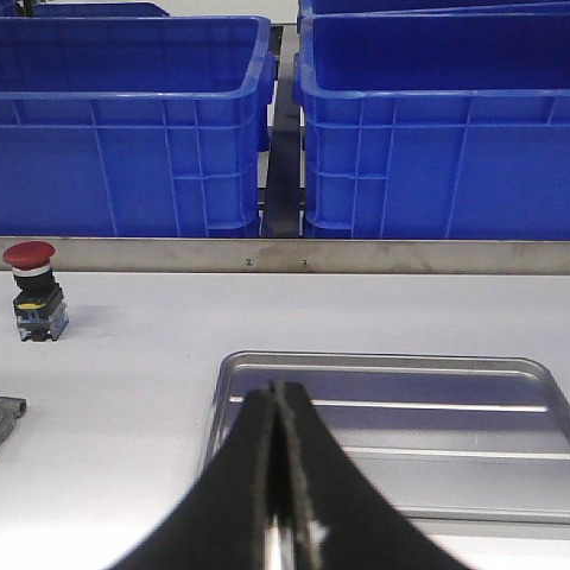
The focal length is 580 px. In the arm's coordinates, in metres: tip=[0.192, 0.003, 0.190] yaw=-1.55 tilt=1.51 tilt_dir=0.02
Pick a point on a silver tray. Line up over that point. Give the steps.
Silver tray: at (456, 438)
Going straight down, the gripper lands: below the picture
Error right in the picture ~ 0.109 m
Error up in the picture ~ 0.203 m
Picture right, in the arm's axes = (cos(yaw), sin(yaw)) = (cos(-1.55), sin(-1.55)) = (0.021, -1.000)
Picture up, in the arm's axes = (-sin(yaw), cos(yaw)) = (1.000, 0.021)
Move = error right * picture right + error up * picture up = 0.109 * (0.021, -1.000) + 0.203 * (1.000, 0.021) = (0.205, -0.105) m
Target = tip + move = (0.192, 0.003) + (0.205, -0.105) = (0.397, -0.102) m
Distance to move = sqrt(0.205**2 + (-0.105)**2) = 0.230 m
Lined up before the move (within 0.02 m)? 0.230 >= 0.02, so no
